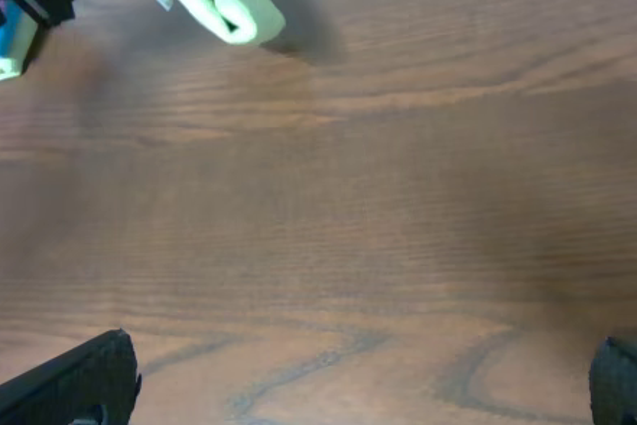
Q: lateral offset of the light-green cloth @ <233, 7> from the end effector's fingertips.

Probably 8.9 cm to the left.

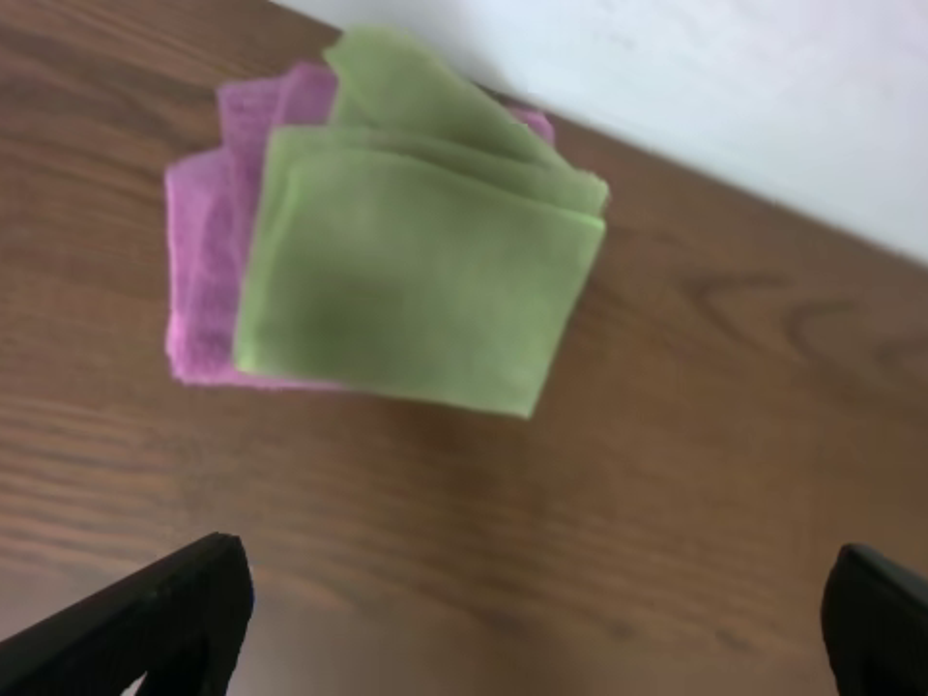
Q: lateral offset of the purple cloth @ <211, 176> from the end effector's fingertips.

Probably 16.0 cm to the left.

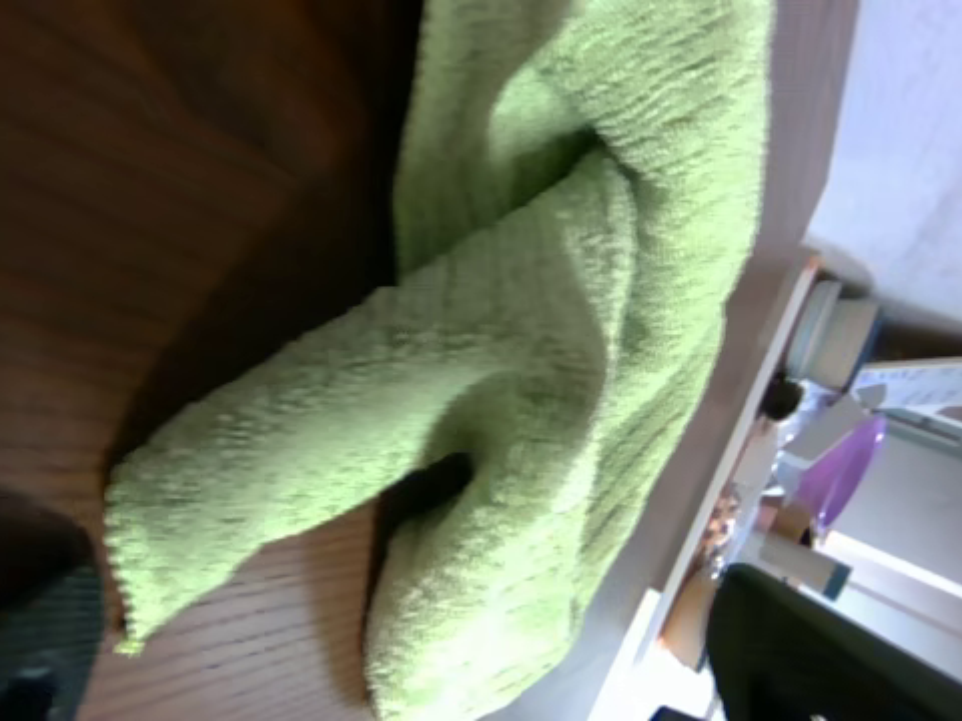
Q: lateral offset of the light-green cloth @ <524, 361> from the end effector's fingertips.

Probably 2.5 cm to the right.

